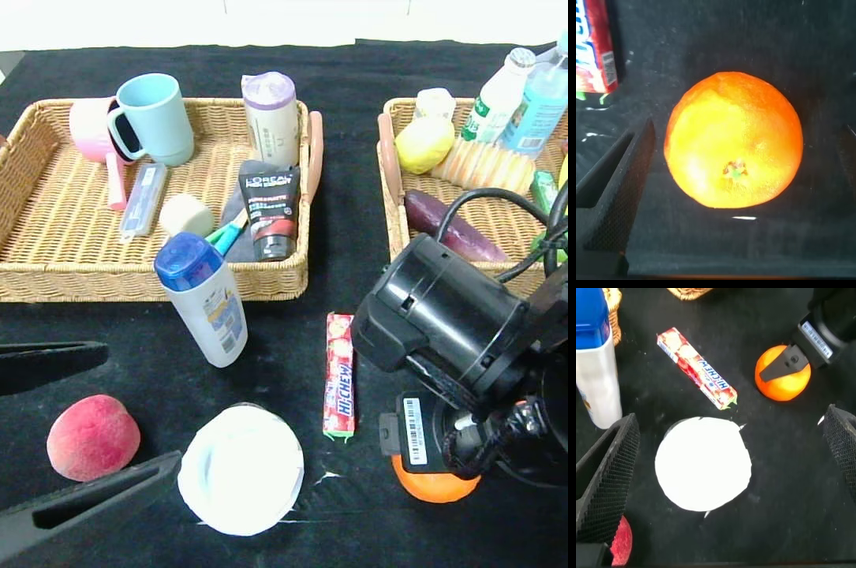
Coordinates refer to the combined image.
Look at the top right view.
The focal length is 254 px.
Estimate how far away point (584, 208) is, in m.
0.078
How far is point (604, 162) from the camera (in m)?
0.095
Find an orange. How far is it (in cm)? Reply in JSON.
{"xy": [734, 140], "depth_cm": 11.2}
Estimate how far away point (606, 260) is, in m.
0.063
